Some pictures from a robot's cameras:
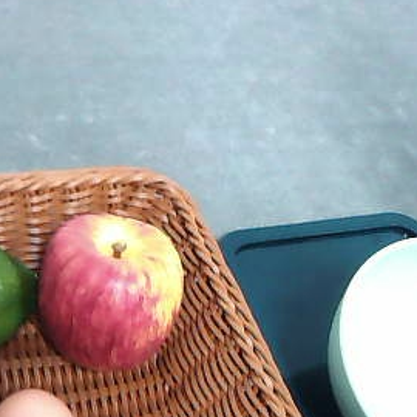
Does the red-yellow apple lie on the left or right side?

left

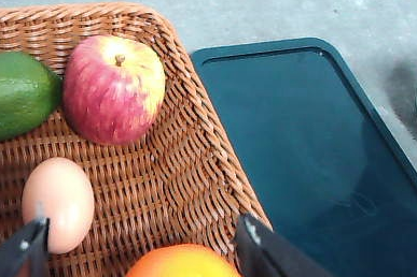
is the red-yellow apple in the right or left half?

left

